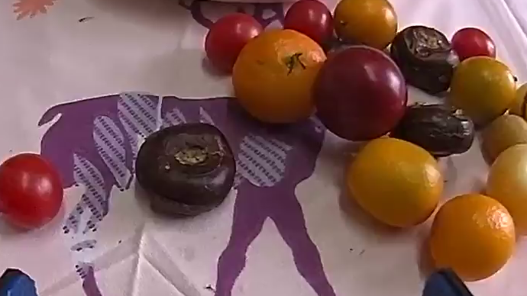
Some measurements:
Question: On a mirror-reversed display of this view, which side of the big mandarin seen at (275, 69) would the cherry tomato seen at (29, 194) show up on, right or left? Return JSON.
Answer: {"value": "right"}

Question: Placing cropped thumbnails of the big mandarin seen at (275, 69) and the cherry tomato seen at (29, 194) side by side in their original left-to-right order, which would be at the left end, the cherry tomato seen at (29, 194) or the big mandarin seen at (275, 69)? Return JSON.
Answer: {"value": "the cherry tomato"}

